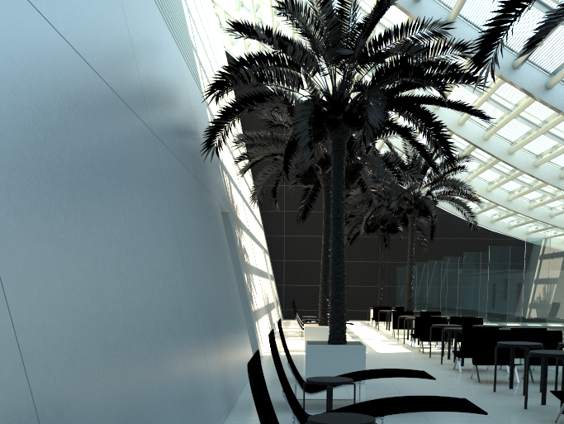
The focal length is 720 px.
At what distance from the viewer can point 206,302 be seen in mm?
9171

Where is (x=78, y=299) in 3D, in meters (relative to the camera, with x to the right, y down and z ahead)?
(-1.12, 0.48, 4.02)

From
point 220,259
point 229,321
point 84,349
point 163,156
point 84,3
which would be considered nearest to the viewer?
point 84,349

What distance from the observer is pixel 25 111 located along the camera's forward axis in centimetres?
405

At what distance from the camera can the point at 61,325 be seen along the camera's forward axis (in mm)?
3641

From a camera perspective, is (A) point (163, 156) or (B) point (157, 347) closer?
(B) point (157, 347)

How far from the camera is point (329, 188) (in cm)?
1838

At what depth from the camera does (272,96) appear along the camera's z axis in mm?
12540

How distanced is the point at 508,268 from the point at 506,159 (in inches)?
316

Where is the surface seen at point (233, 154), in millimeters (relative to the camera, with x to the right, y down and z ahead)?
(-1522, -1748, 23966)

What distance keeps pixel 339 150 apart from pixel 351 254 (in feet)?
81.1

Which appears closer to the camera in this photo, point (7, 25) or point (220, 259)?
point (7, 25)

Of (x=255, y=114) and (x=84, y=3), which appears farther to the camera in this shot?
(x=255, y=114)

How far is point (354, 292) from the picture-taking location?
36.8 meters

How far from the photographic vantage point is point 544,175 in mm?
24447

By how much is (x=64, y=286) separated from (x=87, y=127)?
1741 mm

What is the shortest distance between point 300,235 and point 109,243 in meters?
32.2

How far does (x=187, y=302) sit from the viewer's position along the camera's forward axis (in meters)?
7.68

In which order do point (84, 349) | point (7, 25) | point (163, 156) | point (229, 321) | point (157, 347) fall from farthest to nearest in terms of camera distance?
point (229, 321) → point (163, 156) → point (157, 347) → point (7, 25) → point (84, 349)

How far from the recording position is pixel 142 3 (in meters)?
10.1

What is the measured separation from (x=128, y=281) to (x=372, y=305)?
1267 inches

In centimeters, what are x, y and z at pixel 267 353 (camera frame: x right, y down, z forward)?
(-38, 336, 1728)

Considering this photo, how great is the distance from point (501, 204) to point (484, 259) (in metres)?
11.3
